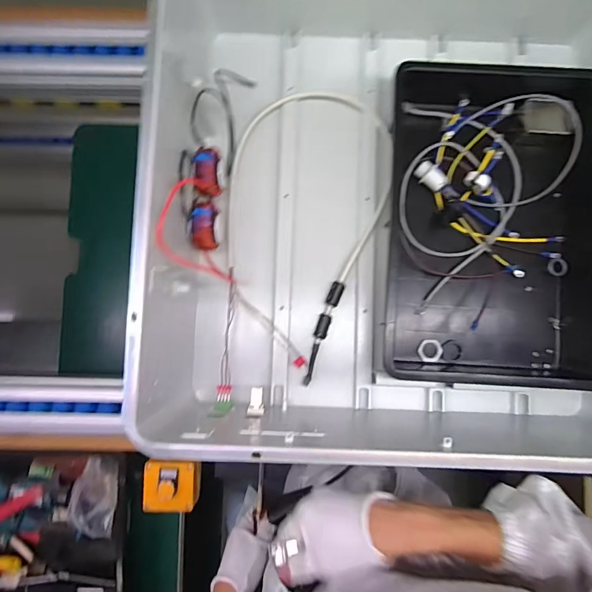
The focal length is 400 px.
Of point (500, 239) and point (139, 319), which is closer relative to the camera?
point (139, 319)

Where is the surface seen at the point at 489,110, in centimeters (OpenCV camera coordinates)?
(29.3, -28.1, 61.1)

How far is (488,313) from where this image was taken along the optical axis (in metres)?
0.602

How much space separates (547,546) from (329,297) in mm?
380

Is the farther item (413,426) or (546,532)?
(413,426)

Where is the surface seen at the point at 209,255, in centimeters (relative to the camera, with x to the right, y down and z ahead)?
(-13.3, -6.2, 61.6)

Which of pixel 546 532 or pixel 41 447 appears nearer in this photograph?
pixel 546 532

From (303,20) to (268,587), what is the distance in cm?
85.6

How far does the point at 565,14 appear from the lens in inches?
23.54

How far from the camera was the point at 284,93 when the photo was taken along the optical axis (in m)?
0.640

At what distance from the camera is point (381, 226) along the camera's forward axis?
613 millimetres

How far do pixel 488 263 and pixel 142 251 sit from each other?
479 mm

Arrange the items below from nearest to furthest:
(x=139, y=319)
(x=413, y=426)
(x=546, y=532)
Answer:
(x=546, y=532) < (x=139, y=319) < (x=413, y=426)

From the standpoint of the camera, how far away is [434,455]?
1.317 feet

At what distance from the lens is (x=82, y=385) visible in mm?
889

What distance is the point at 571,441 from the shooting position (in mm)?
615

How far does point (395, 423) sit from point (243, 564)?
275 millimetres

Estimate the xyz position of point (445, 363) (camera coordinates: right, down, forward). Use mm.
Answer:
(220, 100, 593)

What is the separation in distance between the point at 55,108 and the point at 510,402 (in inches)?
69.22

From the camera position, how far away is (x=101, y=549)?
2.337 ft

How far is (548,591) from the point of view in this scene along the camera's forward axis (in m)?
0.311

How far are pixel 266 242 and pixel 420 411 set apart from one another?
13.52 inches

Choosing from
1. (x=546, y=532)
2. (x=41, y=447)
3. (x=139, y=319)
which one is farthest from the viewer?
(x=41, y=447)
